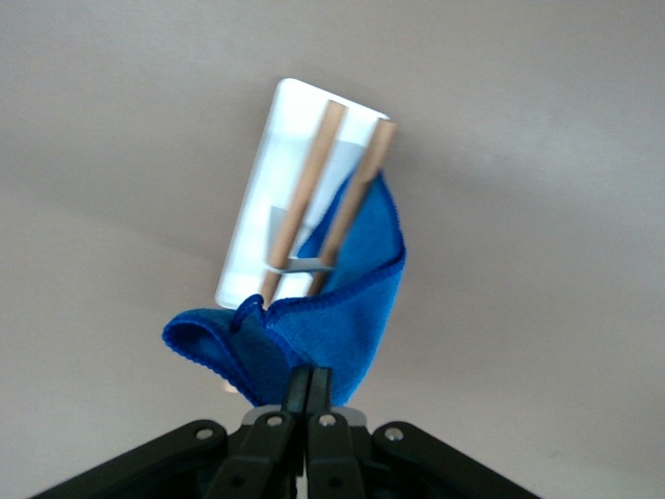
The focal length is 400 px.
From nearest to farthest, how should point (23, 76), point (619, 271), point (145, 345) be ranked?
point (23, 76), point (145, 345), point (619, 271)

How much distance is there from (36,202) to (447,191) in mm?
402

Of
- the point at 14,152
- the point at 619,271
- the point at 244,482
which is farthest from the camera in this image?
the point at 619,271

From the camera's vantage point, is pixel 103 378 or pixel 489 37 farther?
pixel 103 378

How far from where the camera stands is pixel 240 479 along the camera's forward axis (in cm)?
8.7

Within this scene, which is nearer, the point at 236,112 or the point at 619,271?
the point at 236,112

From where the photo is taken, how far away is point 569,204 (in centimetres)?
44.8

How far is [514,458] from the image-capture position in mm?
610

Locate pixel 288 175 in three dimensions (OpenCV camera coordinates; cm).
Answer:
(-4.6, -7.6, 39.1)

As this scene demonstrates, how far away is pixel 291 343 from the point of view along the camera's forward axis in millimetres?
163

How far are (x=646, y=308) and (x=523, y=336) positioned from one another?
0.171m

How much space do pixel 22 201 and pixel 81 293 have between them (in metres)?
0.104

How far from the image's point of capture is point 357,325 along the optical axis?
18.6 cm

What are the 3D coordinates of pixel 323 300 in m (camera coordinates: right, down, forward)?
(-0.006, 0.022, 0.185)

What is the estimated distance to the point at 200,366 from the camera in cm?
47.1

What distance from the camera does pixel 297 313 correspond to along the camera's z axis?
172mm

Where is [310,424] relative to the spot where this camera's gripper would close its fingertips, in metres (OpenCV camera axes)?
(0.003, -0.013, -0.047)

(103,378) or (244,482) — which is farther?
(103,378)

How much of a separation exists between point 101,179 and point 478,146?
369 millimetres

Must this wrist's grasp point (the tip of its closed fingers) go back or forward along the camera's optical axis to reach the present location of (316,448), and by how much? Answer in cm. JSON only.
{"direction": "back", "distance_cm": 6.3}

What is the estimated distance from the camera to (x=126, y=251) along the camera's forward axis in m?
0.405

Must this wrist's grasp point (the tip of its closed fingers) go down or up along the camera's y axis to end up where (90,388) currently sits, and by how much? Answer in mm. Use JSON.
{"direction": "down", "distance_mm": 94}

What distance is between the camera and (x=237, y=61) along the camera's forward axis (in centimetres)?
35.1

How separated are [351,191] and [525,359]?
38.0cm

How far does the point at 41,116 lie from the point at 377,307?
13.65 inches

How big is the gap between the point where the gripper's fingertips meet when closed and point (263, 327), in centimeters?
3.8

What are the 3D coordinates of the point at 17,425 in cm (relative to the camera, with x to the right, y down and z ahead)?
(-37.4, 20.2, 47.0)
